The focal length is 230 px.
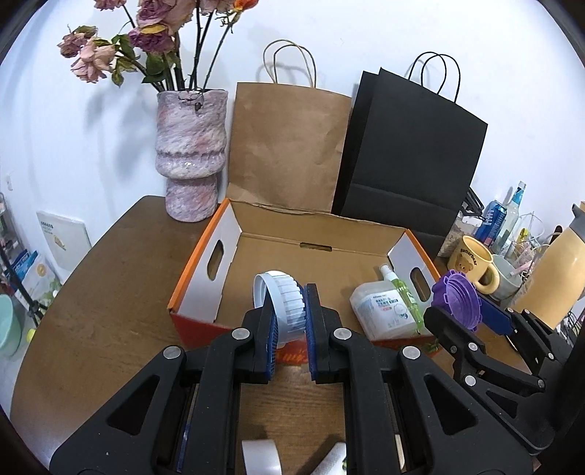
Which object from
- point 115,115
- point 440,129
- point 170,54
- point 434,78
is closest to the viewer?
point 170,54

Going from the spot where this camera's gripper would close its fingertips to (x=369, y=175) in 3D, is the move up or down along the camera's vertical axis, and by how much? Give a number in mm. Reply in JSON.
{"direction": "up", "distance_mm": 126}

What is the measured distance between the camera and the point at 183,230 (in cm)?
37.1

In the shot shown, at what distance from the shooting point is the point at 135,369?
0.161 meters

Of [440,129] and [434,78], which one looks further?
[434,78]

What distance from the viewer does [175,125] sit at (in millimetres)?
278

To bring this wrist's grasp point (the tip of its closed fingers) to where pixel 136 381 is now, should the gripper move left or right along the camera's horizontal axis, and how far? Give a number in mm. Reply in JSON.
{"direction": "left", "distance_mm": 45}

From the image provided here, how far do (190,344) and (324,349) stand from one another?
0.627 feet

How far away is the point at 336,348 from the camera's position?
2.70 inches

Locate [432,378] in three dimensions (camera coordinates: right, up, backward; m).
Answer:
(0.042, -0.044, -0.046)

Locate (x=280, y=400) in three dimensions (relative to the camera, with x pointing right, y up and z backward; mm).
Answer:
(-10, -167, -177)

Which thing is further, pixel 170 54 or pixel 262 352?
pixel 170 54

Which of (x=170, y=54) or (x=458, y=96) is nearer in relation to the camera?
(x=170, y=54)

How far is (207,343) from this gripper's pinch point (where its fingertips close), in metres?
0.124

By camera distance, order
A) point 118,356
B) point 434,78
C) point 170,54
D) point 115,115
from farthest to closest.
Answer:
1. point 115,115
2. point 434,78
3. point 170,54
4. point 118,356

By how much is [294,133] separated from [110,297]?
0.376m

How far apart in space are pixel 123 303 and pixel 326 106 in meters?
0.420

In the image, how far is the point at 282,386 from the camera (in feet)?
0.622

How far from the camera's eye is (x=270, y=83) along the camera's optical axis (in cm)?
31.8

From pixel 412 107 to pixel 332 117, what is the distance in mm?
135

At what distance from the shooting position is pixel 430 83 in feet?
1.072

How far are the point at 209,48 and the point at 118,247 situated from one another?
39.9 centimetres

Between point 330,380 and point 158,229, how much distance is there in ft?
1.291

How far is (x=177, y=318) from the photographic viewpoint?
16.6 cm

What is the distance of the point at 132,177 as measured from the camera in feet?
1.465

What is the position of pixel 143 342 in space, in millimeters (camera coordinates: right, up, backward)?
(-165, -124, -191)

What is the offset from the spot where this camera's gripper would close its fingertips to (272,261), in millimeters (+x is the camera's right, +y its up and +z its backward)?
(-28, -11, -216)
